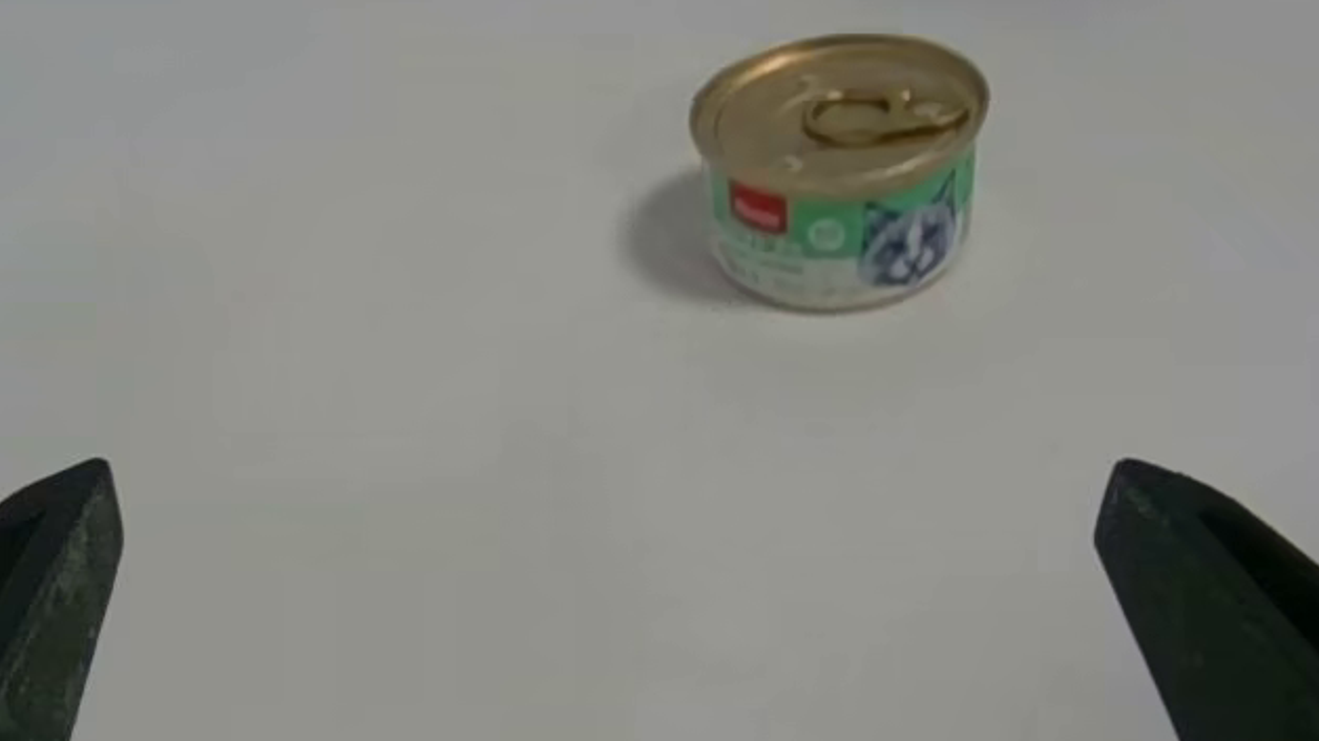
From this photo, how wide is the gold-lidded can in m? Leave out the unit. 0.059
